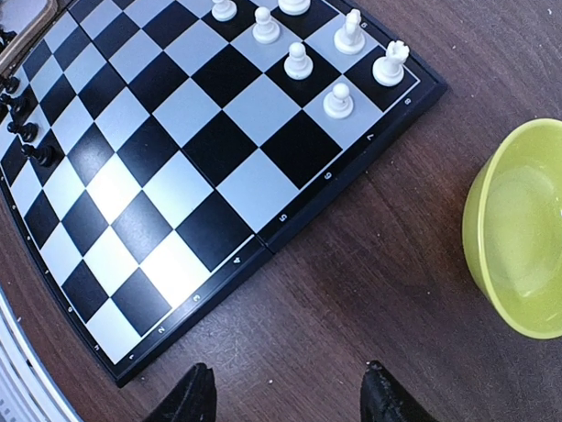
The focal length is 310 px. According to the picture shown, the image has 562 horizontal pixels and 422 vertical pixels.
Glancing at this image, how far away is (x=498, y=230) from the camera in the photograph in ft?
0.521

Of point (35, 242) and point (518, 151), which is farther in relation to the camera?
point (35, 242)

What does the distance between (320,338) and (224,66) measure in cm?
16.8

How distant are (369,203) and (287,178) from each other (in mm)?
50

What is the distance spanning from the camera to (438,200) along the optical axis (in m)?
0.169

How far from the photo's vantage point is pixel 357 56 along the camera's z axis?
161 millimetres

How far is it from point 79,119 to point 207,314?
0.154 metres

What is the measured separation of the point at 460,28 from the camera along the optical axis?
0.172 m

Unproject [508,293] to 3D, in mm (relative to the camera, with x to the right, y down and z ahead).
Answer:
(137, 49, 148)

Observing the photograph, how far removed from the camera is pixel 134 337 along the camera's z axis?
0.165 meters

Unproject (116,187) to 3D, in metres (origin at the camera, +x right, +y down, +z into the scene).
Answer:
(-0.099, -0.014, 0.170)

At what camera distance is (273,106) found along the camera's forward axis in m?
0.164

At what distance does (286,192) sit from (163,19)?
0.147m

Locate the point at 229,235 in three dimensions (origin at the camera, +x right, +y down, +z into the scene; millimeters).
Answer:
(-27, 13, 162)

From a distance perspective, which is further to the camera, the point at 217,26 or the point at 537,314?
the point at 217,26

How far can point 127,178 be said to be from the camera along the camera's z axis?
0.556 feet

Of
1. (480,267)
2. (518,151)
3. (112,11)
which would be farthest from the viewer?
(112,11)

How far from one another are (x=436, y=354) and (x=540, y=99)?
0.196 metres

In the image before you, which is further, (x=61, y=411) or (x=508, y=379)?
(x=61, y=411)

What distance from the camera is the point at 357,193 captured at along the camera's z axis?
0.570ft

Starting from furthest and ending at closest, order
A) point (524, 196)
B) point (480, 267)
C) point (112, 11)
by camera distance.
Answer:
1. point (112, 11)
2. point (524, 196)
3. point (480, 267)

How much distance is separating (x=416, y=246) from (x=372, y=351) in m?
0.068

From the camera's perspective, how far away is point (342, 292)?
171 millimetres
